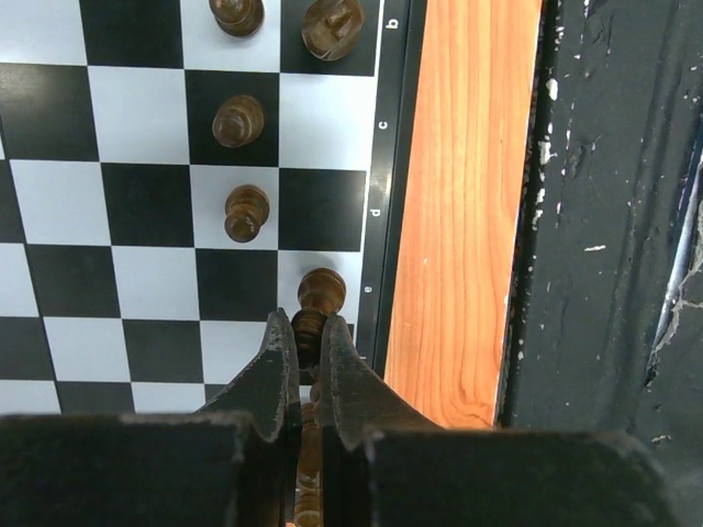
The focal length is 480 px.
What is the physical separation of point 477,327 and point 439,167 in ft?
0.255

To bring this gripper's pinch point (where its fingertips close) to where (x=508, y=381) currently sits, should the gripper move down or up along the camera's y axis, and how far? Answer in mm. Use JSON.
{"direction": "down", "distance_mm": 40}

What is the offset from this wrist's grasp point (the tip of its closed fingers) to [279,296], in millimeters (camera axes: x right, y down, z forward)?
(-17, -5, 40)

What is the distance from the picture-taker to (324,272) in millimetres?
182

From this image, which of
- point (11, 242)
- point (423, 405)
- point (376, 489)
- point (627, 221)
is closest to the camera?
point (376, 489)

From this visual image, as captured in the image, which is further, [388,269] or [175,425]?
[388,269]

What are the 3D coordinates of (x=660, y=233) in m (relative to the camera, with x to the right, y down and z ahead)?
(0.132, -0.013, 0.211)

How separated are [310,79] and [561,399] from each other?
19.4 cm

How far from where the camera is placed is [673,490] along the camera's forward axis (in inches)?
10.66

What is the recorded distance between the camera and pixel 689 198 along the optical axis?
204mm

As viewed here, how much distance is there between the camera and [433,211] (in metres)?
0.198

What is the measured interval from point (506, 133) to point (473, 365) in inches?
4.23

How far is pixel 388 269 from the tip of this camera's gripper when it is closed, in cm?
5.0

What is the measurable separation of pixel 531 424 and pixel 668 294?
8.8 centimetres

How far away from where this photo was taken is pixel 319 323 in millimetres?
132

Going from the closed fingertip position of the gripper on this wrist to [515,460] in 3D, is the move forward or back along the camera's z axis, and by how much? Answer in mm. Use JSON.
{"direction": "back", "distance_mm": 115}

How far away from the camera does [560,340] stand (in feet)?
0.751

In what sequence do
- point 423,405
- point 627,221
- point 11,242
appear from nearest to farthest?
point 11,242
point 627,221
point 423,405

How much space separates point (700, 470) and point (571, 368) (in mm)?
107

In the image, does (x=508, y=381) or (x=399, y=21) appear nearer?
(x=399, y=21)

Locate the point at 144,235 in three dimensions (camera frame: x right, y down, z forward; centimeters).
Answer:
(-7.8, -1.0, 17.3)

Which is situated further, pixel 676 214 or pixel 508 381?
pixel 508 381

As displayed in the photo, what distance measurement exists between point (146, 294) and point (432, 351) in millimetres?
129

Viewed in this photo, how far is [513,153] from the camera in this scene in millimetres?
192

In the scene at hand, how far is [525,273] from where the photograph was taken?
0.215 m

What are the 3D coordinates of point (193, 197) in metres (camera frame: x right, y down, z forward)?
(-0.058, -0.024, 0.169)

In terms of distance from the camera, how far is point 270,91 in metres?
0.159
